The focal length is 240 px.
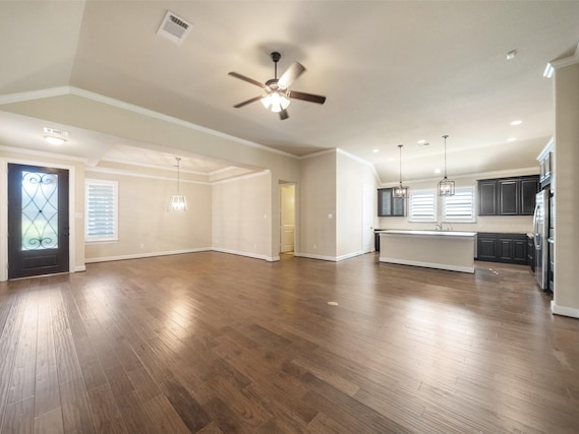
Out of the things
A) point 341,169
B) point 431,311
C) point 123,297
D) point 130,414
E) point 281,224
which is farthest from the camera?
point 281,224

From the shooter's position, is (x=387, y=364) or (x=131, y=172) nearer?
(x=387, y=364)

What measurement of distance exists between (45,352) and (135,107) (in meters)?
3.61

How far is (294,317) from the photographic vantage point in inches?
117

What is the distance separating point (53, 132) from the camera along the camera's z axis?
153 inches

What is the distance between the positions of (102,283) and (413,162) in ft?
28.9

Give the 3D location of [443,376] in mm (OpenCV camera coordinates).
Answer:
(1212, 1257, 1859)

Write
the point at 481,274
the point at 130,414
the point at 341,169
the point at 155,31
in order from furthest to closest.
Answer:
1. the point at 341,169
2. the point at 481,274
3. the point at 155,31
4. the point at 130,414

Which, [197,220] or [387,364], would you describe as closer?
[387,364]

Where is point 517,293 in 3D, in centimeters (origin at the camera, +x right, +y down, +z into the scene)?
(378, 126, 390)

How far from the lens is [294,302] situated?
3.53 meters

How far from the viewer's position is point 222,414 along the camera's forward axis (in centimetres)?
153

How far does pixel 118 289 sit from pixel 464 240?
710cm

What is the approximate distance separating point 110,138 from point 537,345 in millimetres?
6328

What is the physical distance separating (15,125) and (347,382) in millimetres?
5533

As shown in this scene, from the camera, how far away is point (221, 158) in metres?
5.45

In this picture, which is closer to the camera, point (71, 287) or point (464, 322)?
point (464, 322)

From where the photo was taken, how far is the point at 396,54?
2.79 metres

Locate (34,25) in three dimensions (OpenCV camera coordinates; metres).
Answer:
(-2.29, -1.72, 2.16)

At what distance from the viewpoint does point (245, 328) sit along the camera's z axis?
2702 millimetres

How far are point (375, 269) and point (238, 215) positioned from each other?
482 cm

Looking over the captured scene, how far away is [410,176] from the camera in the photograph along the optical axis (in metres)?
8.37

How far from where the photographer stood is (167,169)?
816 cm
